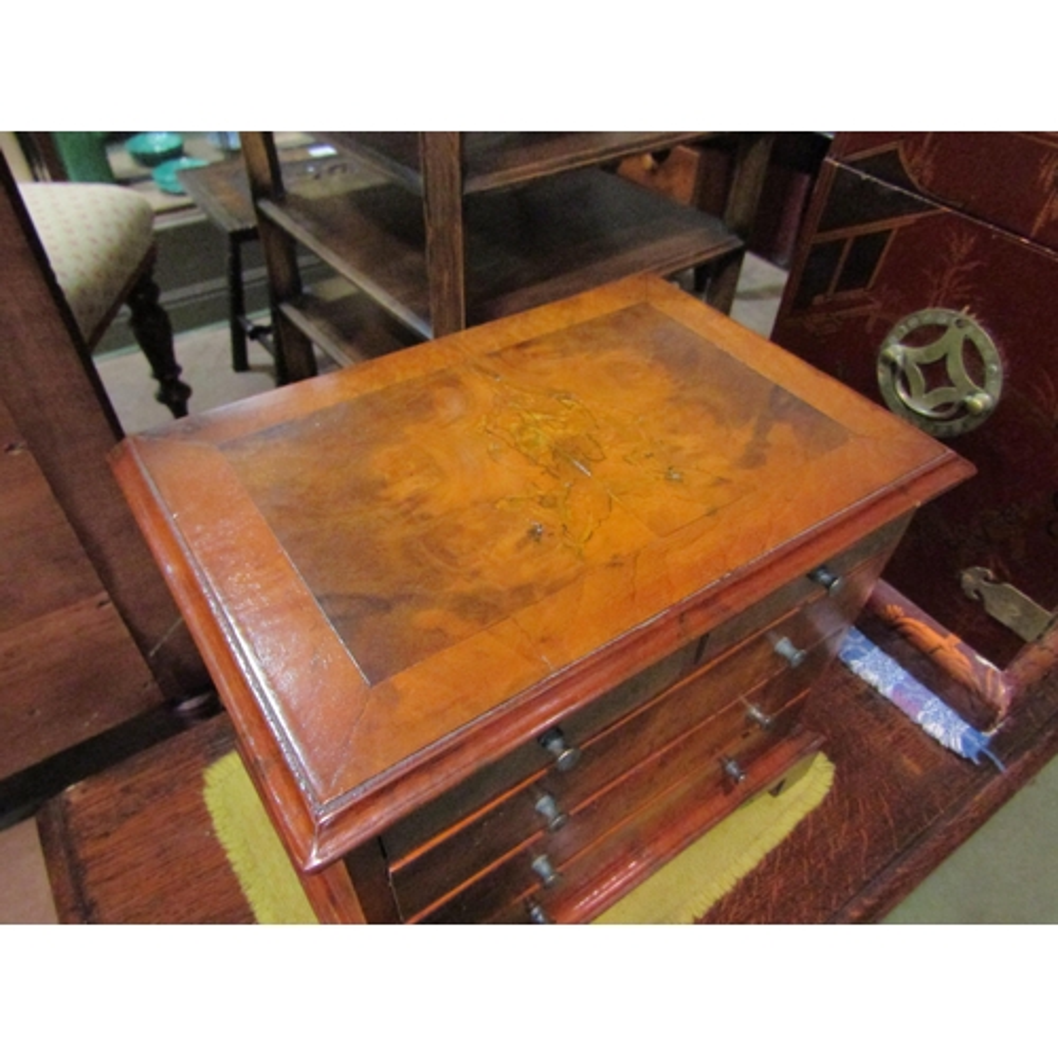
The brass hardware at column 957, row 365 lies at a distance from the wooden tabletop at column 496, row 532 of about 0.322 metres.
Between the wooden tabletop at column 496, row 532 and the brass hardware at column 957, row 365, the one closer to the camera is the wooden tabletop.
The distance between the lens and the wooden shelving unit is 0.836 metres.
